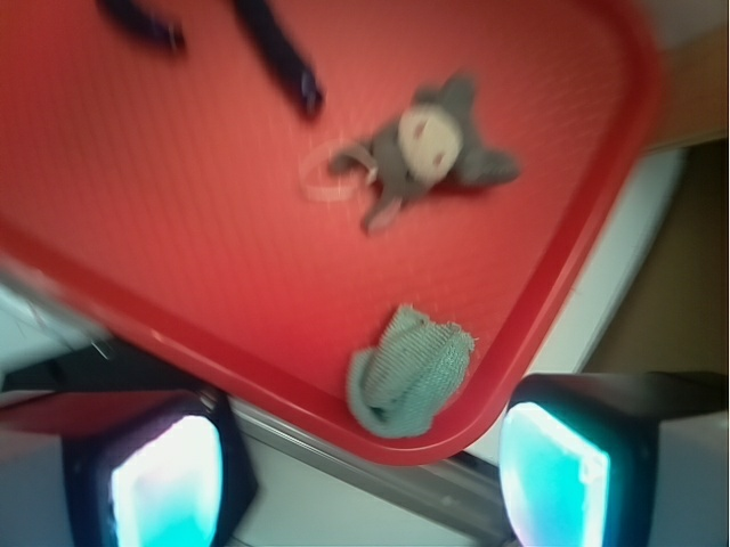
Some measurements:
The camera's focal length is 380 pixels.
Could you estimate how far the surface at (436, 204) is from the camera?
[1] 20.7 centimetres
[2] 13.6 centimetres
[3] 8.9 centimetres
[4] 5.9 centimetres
1
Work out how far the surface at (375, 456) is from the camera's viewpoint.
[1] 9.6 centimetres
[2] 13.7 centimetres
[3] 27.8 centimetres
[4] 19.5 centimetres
4
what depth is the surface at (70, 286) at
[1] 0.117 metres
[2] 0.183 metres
2
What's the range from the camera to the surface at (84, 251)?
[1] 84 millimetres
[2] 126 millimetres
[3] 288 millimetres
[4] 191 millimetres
4
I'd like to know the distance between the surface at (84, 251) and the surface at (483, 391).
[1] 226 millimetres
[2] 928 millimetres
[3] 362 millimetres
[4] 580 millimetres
1
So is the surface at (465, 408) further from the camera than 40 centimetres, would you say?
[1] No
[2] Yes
1
